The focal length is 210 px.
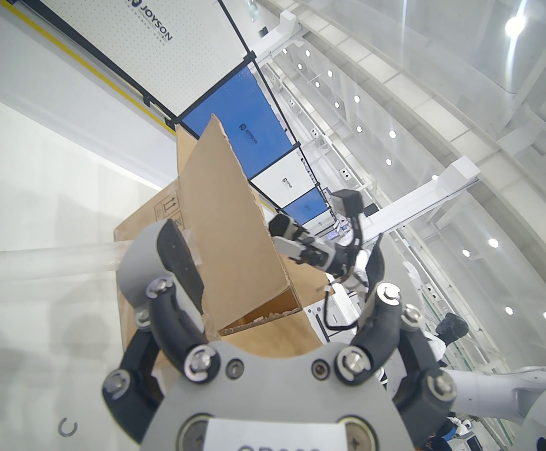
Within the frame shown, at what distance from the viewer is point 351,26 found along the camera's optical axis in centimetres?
519.1

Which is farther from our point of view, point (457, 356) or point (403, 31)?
point (457, 356)

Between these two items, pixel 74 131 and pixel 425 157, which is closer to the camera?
pixel 74 131

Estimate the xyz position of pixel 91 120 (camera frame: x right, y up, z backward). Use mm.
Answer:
(-1232, 695, -1266)

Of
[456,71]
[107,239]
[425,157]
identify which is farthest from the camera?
[425,157]

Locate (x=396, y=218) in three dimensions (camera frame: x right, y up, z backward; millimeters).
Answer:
(3021, 171, -5115)

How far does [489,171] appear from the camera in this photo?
12.725 feet

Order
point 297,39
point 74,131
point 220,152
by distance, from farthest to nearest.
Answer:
point 297,39, point 74,131, point 220,152

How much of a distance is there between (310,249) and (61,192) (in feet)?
1.326

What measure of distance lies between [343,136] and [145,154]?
6.874m

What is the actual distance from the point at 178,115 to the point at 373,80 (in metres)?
5.380

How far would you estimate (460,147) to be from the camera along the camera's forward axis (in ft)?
13.641

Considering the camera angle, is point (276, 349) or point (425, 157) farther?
point (425, 157)

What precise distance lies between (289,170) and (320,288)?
10.365ft

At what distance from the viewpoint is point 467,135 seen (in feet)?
13.568

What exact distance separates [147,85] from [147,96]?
10.4cm

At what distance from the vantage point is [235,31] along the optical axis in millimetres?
1741

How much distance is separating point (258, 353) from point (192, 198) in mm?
212

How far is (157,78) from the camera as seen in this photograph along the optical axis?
181.8 cm

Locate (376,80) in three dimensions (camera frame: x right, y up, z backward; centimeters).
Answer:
(256.0, 374.5, -508.3)

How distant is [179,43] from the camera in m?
1.666

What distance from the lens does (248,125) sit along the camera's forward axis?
2.570m

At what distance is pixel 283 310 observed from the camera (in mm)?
503
